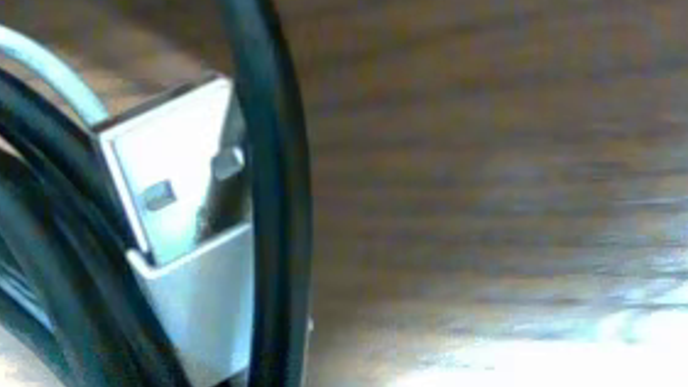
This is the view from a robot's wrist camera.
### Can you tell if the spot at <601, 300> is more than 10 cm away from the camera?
no

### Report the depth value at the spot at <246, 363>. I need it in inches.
About 3.2 in from the camera.

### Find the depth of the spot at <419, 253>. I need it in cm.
It's roughly 9.1 cm from the lens.

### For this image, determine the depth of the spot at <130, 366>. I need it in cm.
7.2 cm from the camera.

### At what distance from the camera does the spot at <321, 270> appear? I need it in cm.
Around 9.8 cm.

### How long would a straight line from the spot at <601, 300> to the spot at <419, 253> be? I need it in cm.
I'd say 1.8 cm.

